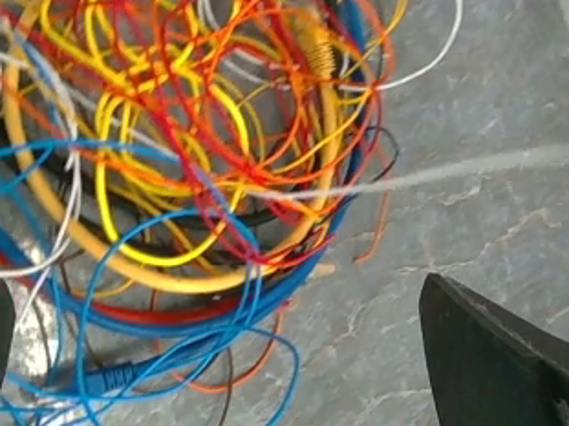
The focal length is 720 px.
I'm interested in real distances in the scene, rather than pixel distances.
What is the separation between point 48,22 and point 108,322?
124 mm

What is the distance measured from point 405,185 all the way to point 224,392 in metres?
0.159

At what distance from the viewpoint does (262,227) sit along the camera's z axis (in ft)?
1.161

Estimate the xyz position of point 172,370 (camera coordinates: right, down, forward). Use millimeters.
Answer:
(-51, 72, 326)

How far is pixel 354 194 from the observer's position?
389 mm

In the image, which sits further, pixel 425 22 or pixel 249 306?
pixel 425 22

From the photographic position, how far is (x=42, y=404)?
293 mm

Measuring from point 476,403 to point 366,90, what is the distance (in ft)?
0.860

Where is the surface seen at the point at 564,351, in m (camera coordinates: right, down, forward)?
(0.040, 0.020, 0.106)

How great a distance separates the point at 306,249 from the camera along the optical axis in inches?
13.62

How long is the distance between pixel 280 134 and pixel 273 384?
0.127 meters

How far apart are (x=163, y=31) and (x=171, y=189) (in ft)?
0.221

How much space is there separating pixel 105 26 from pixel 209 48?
5.7cm

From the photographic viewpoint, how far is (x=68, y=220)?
0.268m

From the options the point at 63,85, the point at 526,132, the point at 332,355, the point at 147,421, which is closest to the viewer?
the point at 63,85

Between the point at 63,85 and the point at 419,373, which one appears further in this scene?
the point at 419,373

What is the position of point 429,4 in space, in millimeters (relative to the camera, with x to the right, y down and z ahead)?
(85, -123, 431)

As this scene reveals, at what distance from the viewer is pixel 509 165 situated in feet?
1.548

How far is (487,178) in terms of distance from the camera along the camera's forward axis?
0.460m

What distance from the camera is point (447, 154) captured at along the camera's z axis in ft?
1.441

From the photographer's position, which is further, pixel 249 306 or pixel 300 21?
pixel 300 21

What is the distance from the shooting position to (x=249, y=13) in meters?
0.329

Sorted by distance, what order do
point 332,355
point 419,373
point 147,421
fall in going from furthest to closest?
point 419,373 > point 332,355 > point 147,421
